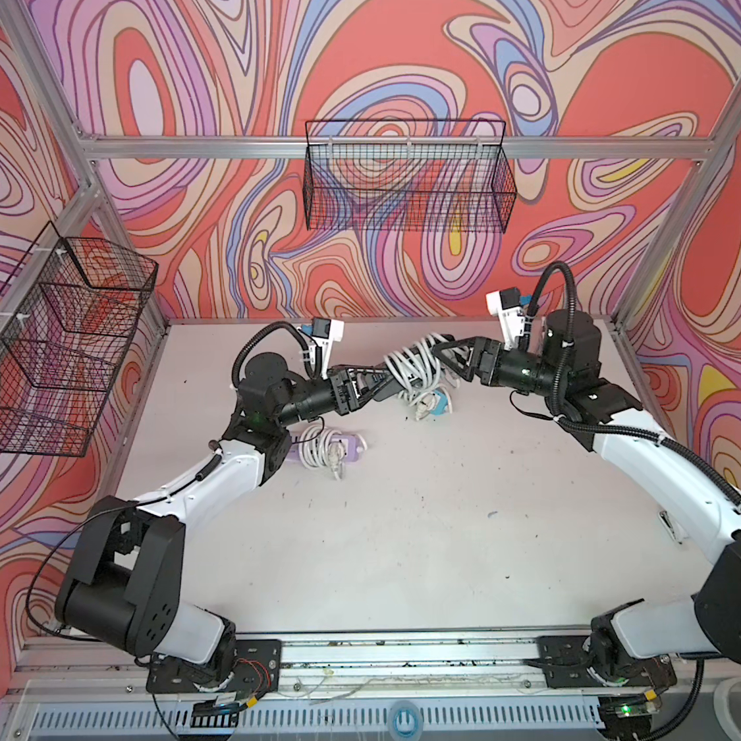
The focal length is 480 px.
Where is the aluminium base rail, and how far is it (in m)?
(439, 688), 0.738 m
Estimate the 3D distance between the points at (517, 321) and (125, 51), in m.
0.776
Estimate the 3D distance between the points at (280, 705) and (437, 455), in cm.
50.0
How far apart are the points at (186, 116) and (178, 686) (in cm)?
95.5
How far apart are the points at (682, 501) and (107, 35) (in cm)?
104.5
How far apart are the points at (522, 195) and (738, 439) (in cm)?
61.7
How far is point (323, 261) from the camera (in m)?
1.136
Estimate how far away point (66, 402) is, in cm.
75.4
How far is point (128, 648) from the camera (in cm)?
43.3
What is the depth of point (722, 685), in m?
0.727
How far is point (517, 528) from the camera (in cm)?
89.1
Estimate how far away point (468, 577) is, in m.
0.832
